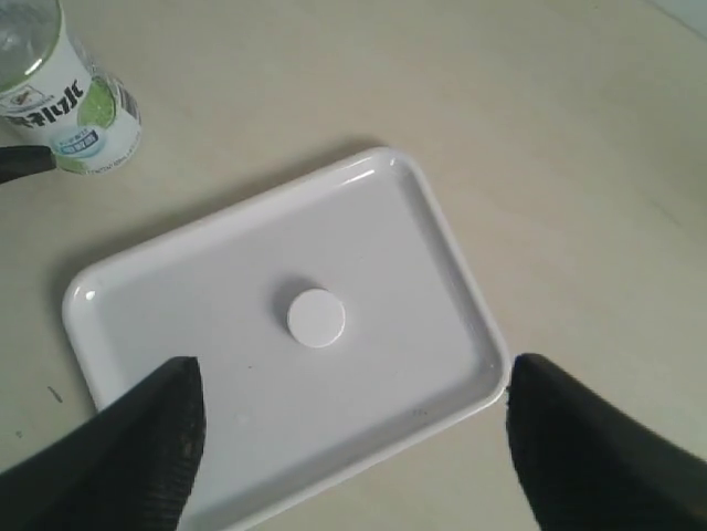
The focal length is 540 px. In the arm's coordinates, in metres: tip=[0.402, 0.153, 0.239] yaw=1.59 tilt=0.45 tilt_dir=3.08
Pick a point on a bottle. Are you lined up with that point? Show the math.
Bottle: at (62, 104)
Going straight down, the gripper lands at: (330, 326)
Gap right in the picture ≈ -0.148 m
Gap up in the picture ≈ 0.120 m
Picture right, in the arm's axes = (cos(yaw), sin(yaw)) = (cos(1.59), sin(1.59)) = (-0.019, 1.000)
Picture up, in the arm's axes = (-sin(yaw), cos(yaw)) = (-1.000, -0.019)
Move = gap right × picture right + gap up × picture up = -0.148 × (-0.019, 1.000) + 0.120 × (-1.000, -0.019) = (-0.117, -0.150) m
New position = tip + move = (0.402, 0.153) + (-0.117, -0.150) = (0.285, 0.003) m
Distance to move = √((-0.117)² + (-0.150)²) = 0.190 m
Lined up (within 0.02 m)? 0.190 ≥ 0.02, so no
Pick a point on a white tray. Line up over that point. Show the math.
White tray: at (301, 417)
Going straight down, the gripper lands at: (330, 326)
Gap right in the picture ≈ -0.018 m
Gap up in the picture ≈ -0.061 m
Picture right, in the arm's axes = (cos(yaw), sin(yaw)) = (cos(1.59), sin(1.59)) = (-0.019, 1.000)
Picture up, in the arm's axes = (-sin(yaw), cos(yaw)) = (-1.000, -0.019)
Move = gap right × picture right + gap up × picture up = -0.018 × (-0.019, 1.000) + (-0.061) × (-1.000, -0.019) = (0.061, -0.017) m
New position = tip + move = (0.402, 0.153) + (0.061, -0.017) = (0.463, 0.136) m
Distance to move = √(0.061² + (-0.017)²) = 0.063 m
Lined up already (within 0.02 m)? 0.063 ≥ 0.02, so no
